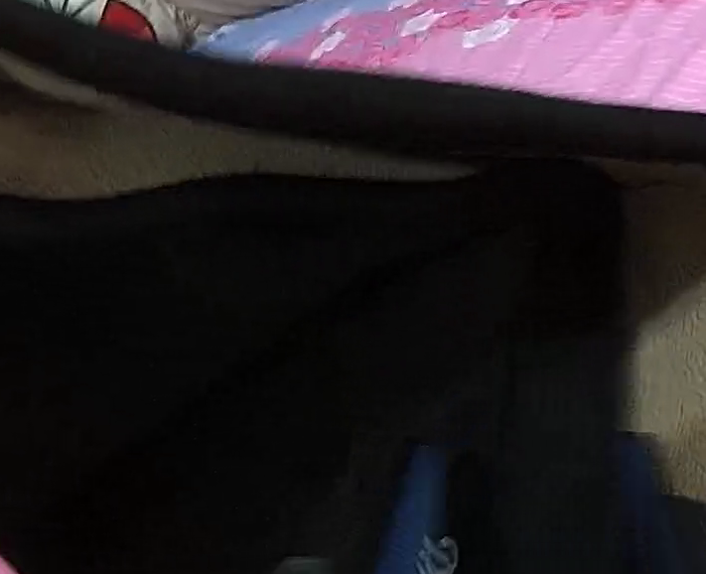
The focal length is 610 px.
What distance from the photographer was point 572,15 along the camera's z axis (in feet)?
1.02

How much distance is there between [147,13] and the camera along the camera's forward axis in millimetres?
800

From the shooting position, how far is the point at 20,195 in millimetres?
109

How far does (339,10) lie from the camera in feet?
1.86

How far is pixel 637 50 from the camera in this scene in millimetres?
253

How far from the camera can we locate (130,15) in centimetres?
78.9

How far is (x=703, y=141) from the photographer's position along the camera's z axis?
8.7 cm
